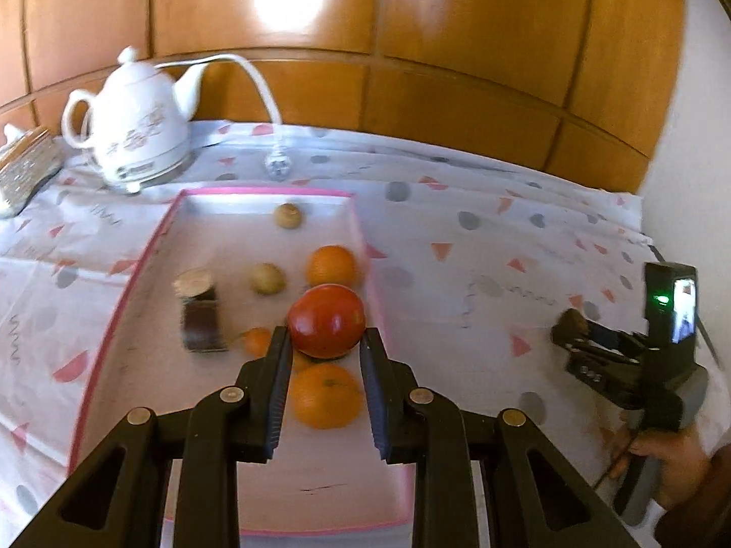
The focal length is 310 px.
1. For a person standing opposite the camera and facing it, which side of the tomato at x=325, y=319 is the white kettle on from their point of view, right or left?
right
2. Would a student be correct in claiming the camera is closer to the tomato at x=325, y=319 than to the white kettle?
yes
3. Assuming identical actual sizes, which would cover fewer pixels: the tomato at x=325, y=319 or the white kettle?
the white kettle
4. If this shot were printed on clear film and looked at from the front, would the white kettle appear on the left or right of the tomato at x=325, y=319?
left
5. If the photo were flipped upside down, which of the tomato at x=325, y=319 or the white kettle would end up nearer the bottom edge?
the white kettle
